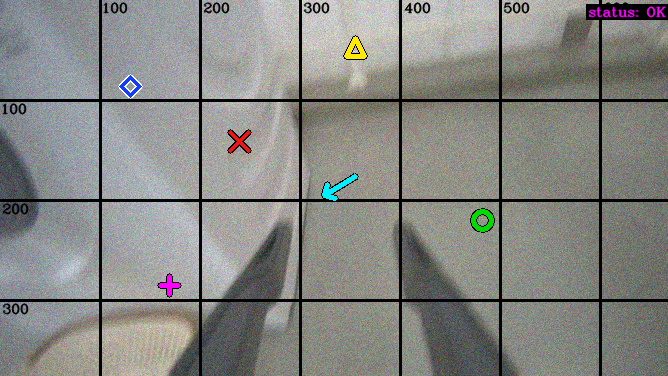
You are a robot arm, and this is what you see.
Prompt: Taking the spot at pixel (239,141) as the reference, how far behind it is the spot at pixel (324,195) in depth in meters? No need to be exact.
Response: Roughly 0.35 m.

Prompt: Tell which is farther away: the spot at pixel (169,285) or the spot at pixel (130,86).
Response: The spot at pixel (169,285) is more distant.

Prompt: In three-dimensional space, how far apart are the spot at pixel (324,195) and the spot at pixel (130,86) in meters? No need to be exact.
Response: Just about 0.53 m.

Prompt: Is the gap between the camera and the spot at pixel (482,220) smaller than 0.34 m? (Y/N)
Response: N

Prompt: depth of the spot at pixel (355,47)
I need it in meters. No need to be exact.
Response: 0.92 m, roughly.

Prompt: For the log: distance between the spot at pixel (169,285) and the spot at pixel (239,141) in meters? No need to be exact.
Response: About 0.21 m.

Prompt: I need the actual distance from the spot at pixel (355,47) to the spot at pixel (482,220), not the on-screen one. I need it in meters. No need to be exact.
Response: Approximately 0.74 m.

